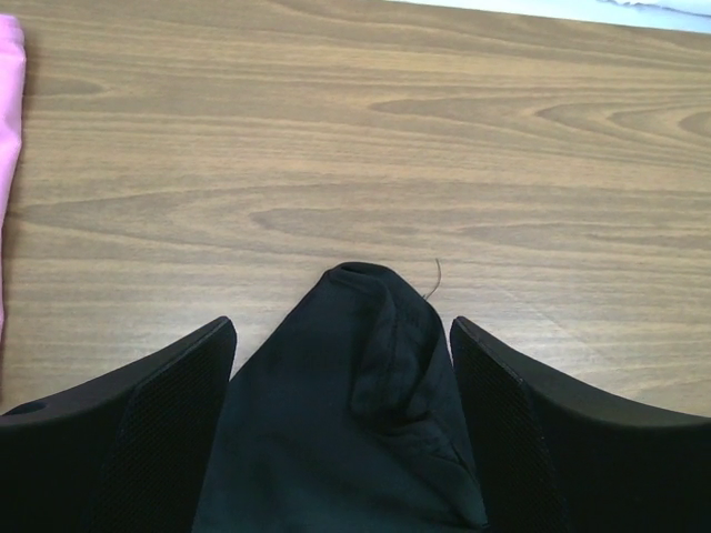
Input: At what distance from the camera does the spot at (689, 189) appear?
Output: I'd say 25.6 cm.
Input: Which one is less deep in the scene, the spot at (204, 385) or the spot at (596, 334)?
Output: The spot at (204, 385) is nearer the lens.
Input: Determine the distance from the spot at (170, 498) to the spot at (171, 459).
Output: Around 0.9 cm, point to point.
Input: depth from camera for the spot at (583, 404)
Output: 7.4 cm.
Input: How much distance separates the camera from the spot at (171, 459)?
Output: It's about 10.1 cm away.
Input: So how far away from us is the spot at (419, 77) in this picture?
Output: Depth: 25.2 cm.
